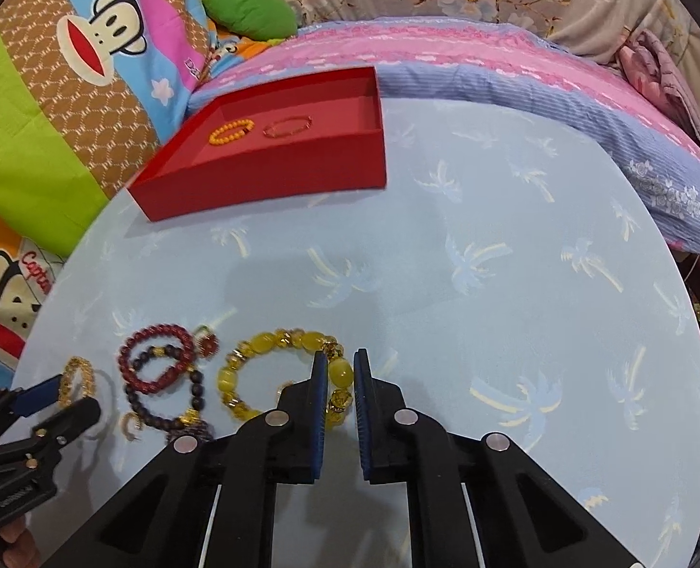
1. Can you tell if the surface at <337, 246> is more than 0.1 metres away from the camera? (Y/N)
Y
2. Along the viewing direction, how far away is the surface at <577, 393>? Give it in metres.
0.115 metres
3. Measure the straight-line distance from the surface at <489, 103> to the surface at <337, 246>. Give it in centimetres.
32.5 centimetres
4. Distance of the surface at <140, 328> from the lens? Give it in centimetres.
17.8 centimetres
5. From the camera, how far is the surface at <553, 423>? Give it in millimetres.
110 millimetres
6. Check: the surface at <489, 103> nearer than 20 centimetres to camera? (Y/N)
N
